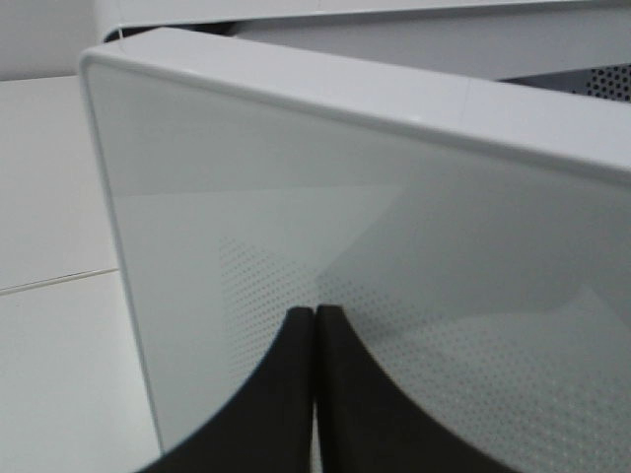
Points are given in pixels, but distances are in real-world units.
The estimated distance from the spot at (59, 158) to the spot at (190, 373) is 548 mm.
The estimated distance from the spot at (567, 231) to the spot at (275, 224) is 68 mm.
The estimated distance from the spot at (479, 359) to the spot at (152, 18) is 137 mm.
Checking the spot at (190, 373) against the spot at (275, 224), the one with less depth is the spot at (275, 224).
Measured from the camera, the spot at (152, 18) is 155 mm away.
The camera is separated from the spot at (56, 106) by 775 mm.
The picture puts the spot at (567, 231) at a depth of 88 mm.
